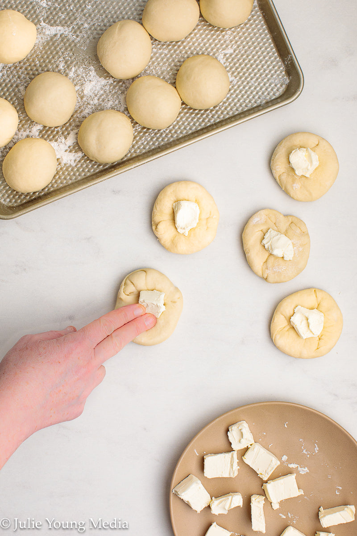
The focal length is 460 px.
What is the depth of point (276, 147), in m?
0.50
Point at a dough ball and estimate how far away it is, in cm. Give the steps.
Location: (169, 302)
Opposite edges: (138, 270), (168, 337)
Size in the image = √((168 - 138)² + (337 - 270)²) = 73 px
Actual size ≈ 8.0 cm
Distance from the camera = focal length × actual size / size in the image = 460 × 8.0 / 73 = 50.4 cm
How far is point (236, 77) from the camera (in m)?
0.48
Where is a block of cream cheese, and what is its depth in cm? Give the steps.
Location: (281, 489)
Opposite edges: (266, 496), (296, 483)
Size in the image = √((296 - 266)² + (496 - 483)²) = 33 px
Actual size ≈ 3.4 cm
Distance from the camera = focal length × actual size / size in the image = 460 × 3.4 / 33 = 47.4 cm
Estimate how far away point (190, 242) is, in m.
0.49
